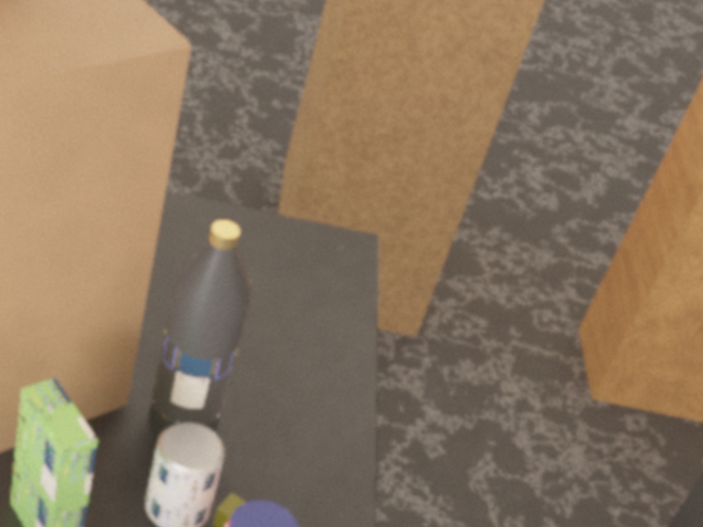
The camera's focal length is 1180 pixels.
The camera sees the bottle at <201, 335> at a depth of 131 centimetres.
The depth gap between the point at <320, 235> and the farther point at <641, 510> is 91 centimetres.
The range from the camera to the box at <51, 469> is 118 centimetres.
Along the optical axis, the point at <331, 227> is offset behind the point at <23, 118> by 79 centimetres.
The can at <184, 476> lies at roughly 127 centimetres from the camera.
